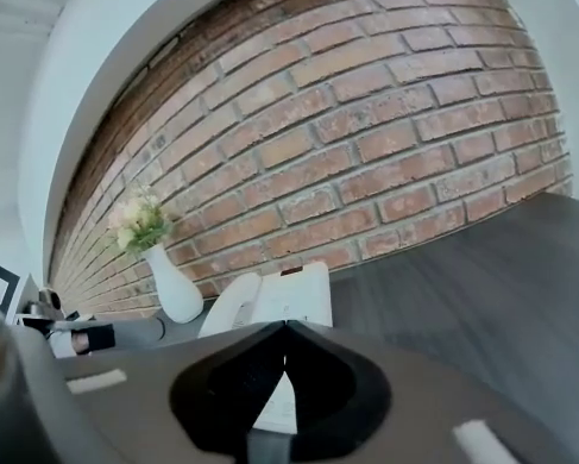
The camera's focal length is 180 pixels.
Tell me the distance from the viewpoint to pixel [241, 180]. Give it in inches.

14.0 in, roughly.

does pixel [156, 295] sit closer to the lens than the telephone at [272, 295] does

No.

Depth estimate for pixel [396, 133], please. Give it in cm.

I'd say 27.0 cm.

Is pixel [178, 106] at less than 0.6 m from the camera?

Yes.

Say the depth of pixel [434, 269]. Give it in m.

0.227 m from the camera.

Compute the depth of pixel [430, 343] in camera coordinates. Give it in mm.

It's 137 mm away.

